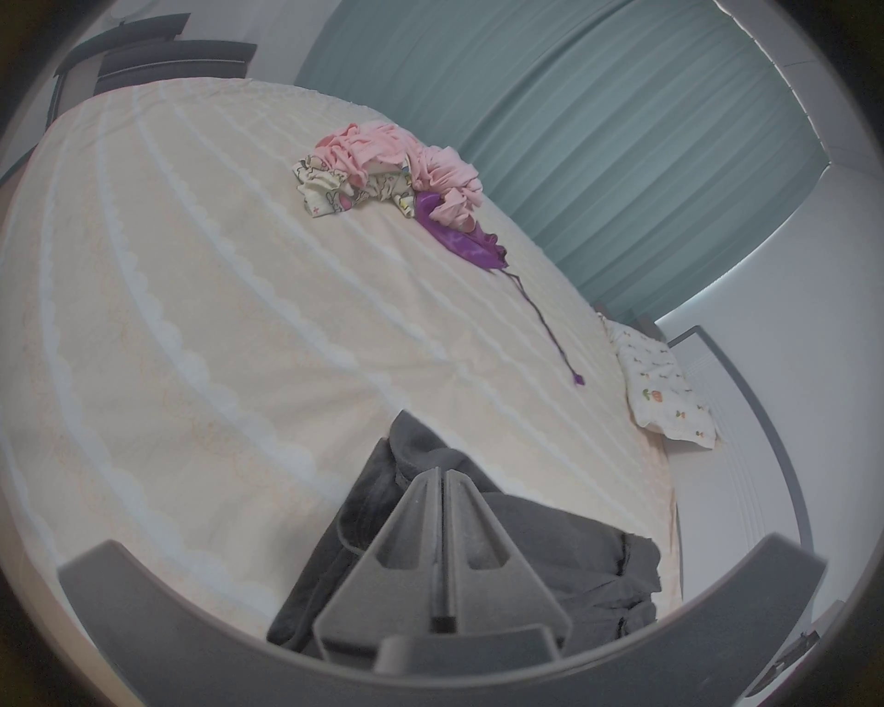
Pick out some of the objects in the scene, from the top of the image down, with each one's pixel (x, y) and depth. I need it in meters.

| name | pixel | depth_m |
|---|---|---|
| pink clothing | [354, 150] | 0.236 |
| purple fabric pouch | [481, 249] | 0.415 |

